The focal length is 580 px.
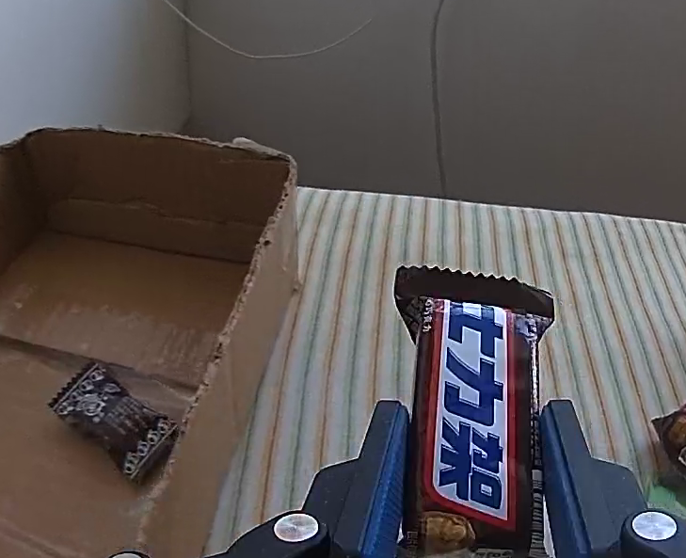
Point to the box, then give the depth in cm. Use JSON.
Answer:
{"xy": [16, 359], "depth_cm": 22.9}

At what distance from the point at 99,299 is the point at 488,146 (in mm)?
523

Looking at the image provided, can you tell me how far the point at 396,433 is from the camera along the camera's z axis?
0.110 meters

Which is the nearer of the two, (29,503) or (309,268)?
(29,503)

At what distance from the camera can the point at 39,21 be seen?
1.135 ft

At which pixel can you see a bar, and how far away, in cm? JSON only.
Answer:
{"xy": [477, 416], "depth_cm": 11.4}

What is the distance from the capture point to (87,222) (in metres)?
0.291

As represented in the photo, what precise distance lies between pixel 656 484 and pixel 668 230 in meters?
0.185

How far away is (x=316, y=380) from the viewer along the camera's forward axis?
0.234 meters

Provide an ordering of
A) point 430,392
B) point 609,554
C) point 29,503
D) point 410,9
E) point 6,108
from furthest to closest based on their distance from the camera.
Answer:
point 410,9, point 6,108, point 29,503, point 430,392, point 609,554

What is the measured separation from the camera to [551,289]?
0.894 ft

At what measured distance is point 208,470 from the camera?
0.550 feet

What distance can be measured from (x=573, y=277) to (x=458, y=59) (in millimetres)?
401

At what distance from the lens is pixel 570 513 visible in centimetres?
7.9

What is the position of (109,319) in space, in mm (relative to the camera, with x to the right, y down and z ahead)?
(-107, 18, 249)

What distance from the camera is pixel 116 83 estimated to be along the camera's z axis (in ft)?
1.597

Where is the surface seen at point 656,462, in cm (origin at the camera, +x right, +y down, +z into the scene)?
(12.1, 7.5, 19.7)

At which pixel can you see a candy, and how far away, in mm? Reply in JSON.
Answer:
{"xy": [115, 421], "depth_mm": 200}

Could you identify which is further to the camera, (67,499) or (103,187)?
(103,187)

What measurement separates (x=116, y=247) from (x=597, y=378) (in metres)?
0.243
